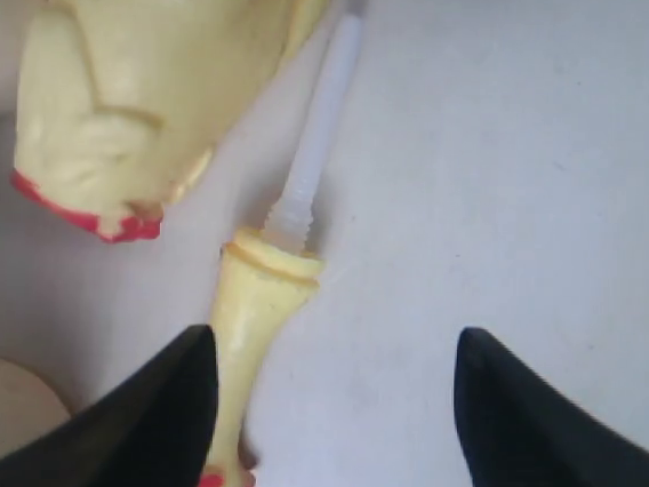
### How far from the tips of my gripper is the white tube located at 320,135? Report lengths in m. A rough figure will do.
0.14 meters

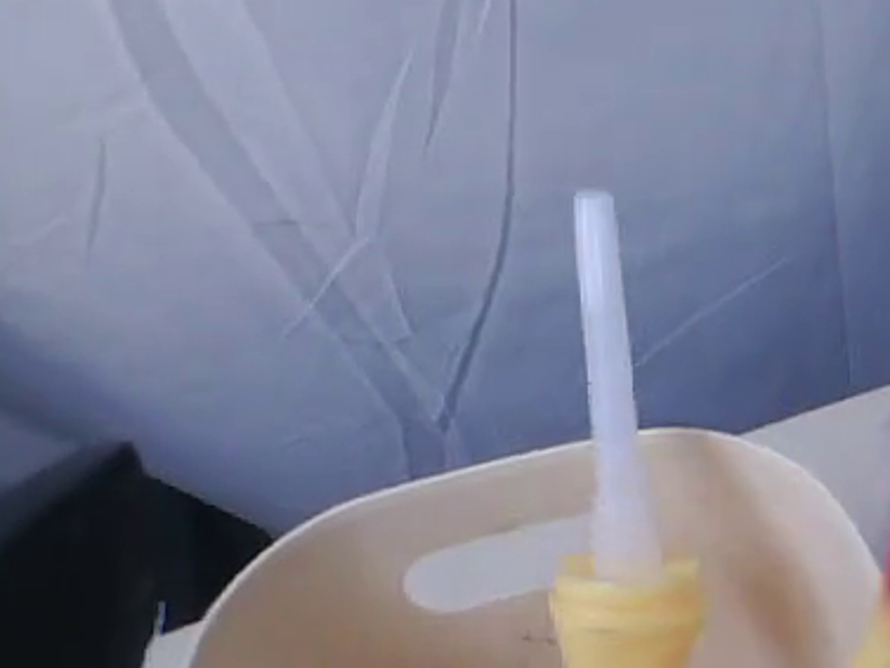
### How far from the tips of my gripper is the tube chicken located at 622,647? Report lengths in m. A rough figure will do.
0.21 meters

